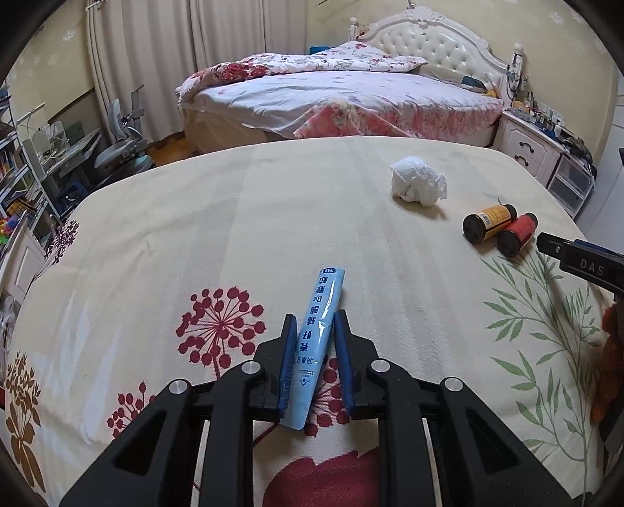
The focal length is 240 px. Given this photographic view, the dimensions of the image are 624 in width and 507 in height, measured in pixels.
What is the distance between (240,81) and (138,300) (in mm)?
1169

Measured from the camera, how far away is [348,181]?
0.22 m

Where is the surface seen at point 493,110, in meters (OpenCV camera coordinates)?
(1.126, -0.910, 0.979)

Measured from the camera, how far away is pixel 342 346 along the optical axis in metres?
0.09

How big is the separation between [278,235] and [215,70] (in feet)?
3.80

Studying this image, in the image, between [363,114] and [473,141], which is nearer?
[363,114]

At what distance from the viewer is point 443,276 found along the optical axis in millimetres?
145

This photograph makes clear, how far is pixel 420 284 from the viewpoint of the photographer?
14.3 centimetres

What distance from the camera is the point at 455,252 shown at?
159mm

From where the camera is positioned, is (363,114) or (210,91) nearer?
(363,114)

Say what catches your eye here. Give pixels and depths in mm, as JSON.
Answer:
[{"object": "blue tube", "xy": [317, 343], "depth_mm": 104}]

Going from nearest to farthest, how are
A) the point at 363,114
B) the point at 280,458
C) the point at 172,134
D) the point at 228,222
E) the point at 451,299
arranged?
the point at 280,458 → the point at 451,299 → the point at 228,222 → the point at 363,114 → the point at 172,134

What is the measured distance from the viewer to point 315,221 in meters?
0.18

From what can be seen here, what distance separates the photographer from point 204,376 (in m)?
0.11

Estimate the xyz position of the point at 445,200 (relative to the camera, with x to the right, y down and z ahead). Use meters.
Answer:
(0.128, -0.052, 0.202)

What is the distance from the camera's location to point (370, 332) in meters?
0.12

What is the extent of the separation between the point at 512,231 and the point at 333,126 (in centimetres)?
36.1

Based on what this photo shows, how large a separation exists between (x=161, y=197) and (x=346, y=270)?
0.22 metres
